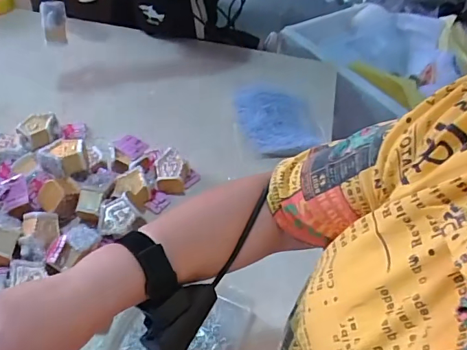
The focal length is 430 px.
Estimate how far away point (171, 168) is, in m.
0.811
